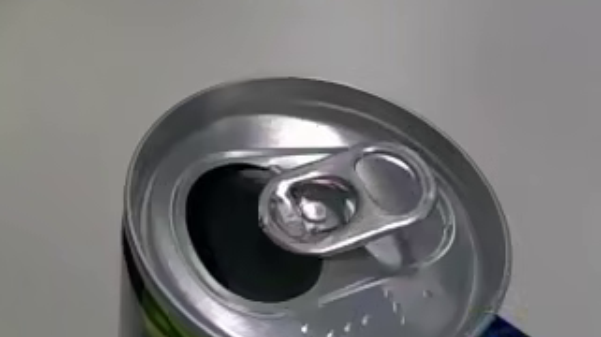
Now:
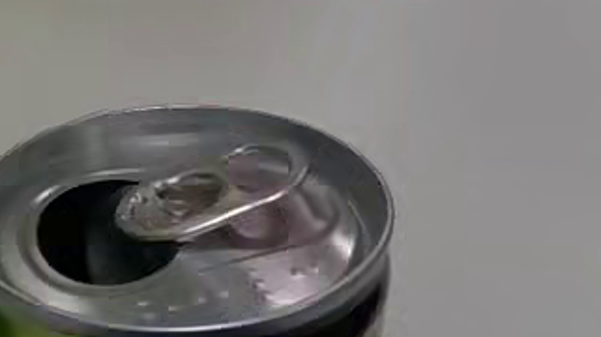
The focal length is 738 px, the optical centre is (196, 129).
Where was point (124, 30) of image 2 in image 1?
[154, 18]
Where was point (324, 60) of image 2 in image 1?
[346, 45]
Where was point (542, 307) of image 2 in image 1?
[555, 274]
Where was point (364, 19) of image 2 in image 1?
[383, 6]
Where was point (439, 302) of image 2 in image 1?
hidden
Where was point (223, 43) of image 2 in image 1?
[249, 30]
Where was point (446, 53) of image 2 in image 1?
[463, 37]
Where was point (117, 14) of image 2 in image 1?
[146, 2]
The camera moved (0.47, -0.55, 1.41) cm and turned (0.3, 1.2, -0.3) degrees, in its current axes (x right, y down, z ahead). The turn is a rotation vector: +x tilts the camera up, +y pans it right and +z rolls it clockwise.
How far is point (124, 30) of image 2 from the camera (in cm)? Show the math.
Same point in image 1: (154, 18)
Lens distortion: small
Without the rotation = (154, 18) rotated by (-0.3, -1.2, 0.3) degrees = (139, 22)
Shift in x = 139 - 124 = 15 px
Pixels from centre = 139 - 196 = -57 px
Depth = (focal length * move right - pixels from centre * move ahead) / shift = (738 * 0.47 - (-57) * 1.41) / 15 = (346.86 - (-80.37)) / 15 = 427.23 / 15 = 28.5 cm
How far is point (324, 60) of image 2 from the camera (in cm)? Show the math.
Same point in image 1: (346, 45)
Lens distortion: small
Without the rotation = (346, 45) rotated by (-0.3, -1.2, 0.3) degrees = (330, 50)
Shift in y = 50 - 60 = -10 px
Pixels from centre = 50 - 129 = -79 px
Depth = (focal length * move down - pixels from centre * move ahead) / shift = (738 * (-0.55) - (-79) * 1.41) / (-10) = (-405.9 - (-111.39)) / (-10) = -294.51 / (-10) = 29.5 cm
